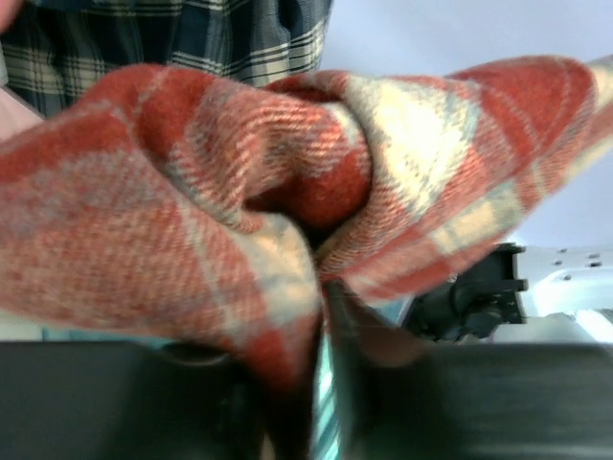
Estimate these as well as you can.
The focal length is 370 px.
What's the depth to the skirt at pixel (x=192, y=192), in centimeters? 8 cm.
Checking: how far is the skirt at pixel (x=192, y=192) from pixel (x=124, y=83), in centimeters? 3 cm.
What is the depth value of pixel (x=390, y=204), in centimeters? 11 cm.
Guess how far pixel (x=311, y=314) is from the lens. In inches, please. 4 in.
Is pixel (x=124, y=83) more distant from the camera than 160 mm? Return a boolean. False
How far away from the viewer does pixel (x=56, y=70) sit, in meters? 0.38 m.
